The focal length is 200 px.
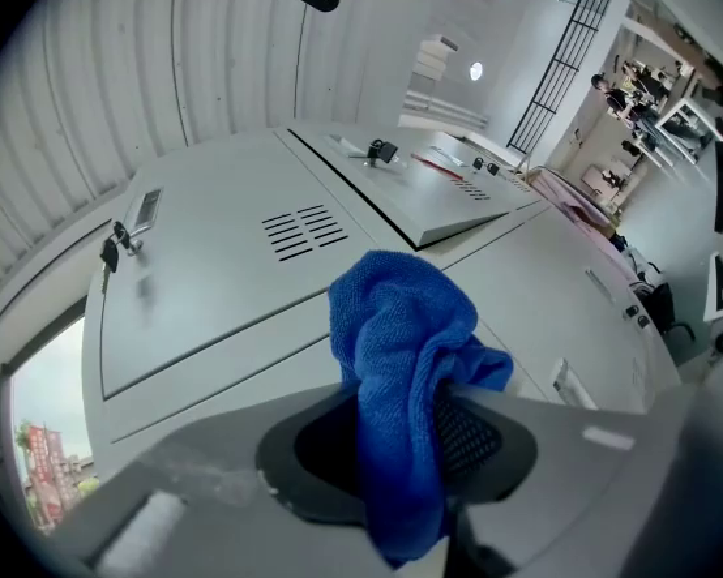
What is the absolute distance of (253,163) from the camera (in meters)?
0.24

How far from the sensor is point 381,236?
0.18m

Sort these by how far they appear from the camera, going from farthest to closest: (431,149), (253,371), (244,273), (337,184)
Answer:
(431,149) → (337,184) → (244,273) → (253,371)

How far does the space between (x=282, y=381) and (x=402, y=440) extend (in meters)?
0.07

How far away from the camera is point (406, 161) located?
285mm

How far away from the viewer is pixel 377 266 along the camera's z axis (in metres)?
0.10

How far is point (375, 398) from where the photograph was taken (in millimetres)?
81

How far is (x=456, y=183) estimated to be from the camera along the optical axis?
0.905ft

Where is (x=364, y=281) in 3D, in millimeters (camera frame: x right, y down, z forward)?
(2, -4, 97)

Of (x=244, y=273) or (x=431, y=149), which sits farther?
(x=431, y=149)

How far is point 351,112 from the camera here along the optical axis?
1.19m

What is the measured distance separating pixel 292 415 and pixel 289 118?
5.286 ft

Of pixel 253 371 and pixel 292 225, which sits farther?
pixel 292 225

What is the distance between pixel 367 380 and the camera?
86mm

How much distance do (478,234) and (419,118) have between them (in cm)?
306.1

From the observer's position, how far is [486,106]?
2298 millimetres

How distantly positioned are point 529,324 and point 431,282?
14.3cm

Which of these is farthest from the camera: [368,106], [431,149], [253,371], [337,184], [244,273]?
[368,106]

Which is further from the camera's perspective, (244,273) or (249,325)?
(244,273)

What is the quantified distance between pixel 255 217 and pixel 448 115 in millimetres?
3617

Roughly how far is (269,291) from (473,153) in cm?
69.1

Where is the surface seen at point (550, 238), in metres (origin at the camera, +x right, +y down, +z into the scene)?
(0.344, -0.091, 0.260)

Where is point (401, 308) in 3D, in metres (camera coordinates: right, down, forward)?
(0.019, 0.009, 0.091)
